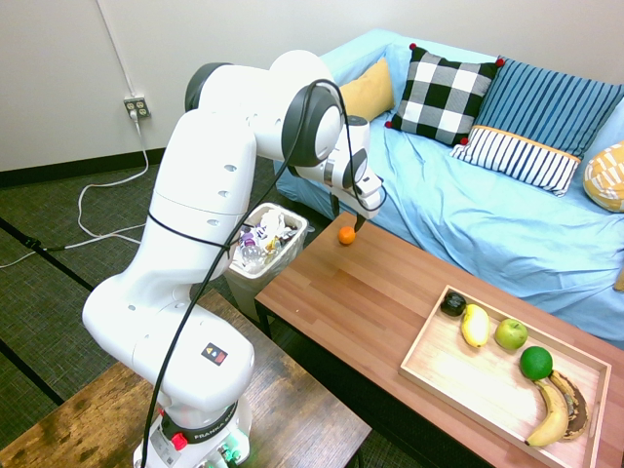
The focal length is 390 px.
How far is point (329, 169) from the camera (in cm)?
86.1
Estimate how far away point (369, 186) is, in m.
0.965
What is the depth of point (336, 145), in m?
0.869
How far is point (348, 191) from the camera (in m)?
1.036
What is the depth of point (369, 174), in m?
0.985
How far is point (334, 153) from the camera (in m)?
0.859
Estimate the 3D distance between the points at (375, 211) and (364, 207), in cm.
3.3
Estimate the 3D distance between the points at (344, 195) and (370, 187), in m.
0.107
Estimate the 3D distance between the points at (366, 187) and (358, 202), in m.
0.067
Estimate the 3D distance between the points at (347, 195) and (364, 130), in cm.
21.0
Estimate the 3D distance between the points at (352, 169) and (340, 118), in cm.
21.6
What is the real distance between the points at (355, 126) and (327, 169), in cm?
11.8
